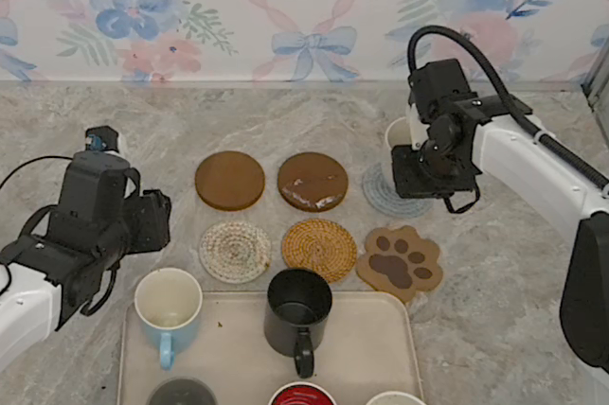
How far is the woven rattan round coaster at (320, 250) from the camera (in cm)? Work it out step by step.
Real span ≈ 10.9 cm
Endpoints: (282, 250), (357, 250)
Span in pixels = 357 − 282 = 75 px
Focal length ≈ 710 px
Distance = focal length × real span ÷ span in pixels = 710 × 10.9 ÷ 75 = 103.2 cm
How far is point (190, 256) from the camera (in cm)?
101.7
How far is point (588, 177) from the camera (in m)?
0.614
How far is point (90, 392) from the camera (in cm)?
89.2
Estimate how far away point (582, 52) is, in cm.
121.7
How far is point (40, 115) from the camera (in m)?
1.190
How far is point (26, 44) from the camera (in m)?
1.207
